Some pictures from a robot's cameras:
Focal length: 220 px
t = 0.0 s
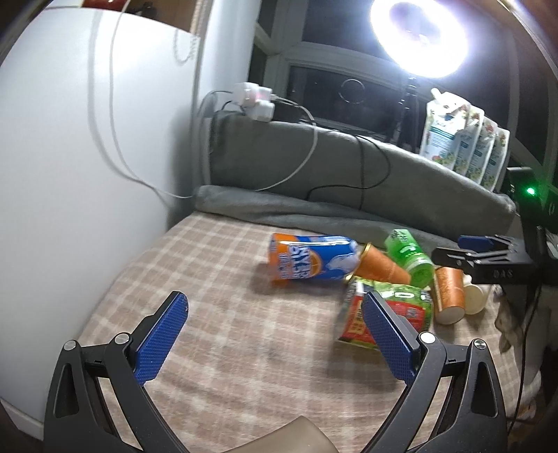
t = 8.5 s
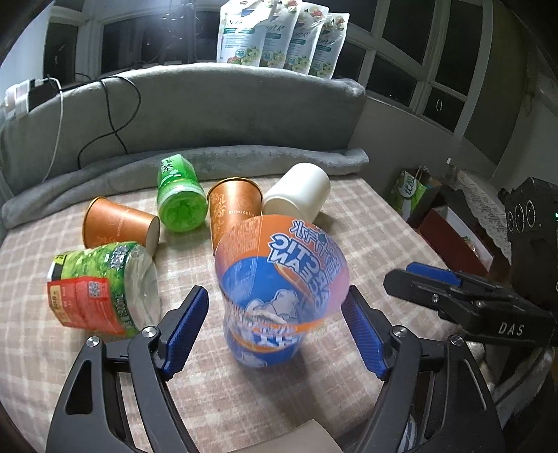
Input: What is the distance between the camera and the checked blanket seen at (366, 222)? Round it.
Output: 34 centimeters.
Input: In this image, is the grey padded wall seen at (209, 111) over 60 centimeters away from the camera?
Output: No.
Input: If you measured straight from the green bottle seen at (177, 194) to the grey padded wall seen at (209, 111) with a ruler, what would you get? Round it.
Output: 18 centimeters.
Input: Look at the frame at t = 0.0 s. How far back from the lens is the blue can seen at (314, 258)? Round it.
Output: 27 centimeters.
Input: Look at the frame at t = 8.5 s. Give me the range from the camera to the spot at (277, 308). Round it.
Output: 8 centimeters.
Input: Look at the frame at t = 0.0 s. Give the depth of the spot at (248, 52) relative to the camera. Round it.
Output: 52 centimeters.
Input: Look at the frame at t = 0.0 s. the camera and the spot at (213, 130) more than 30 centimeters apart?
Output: Yes.
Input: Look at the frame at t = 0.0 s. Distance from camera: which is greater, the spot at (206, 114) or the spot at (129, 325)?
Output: The spot at (206, 114).
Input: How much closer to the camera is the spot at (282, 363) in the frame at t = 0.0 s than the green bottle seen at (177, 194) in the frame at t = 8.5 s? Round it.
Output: 3 centimeters.
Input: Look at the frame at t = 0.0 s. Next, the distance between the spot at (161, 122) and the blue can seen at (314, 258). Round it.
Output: 36 centimeters.
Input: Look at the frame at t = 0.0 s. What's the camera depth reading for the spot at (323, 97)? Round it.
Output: 98 centimeters.
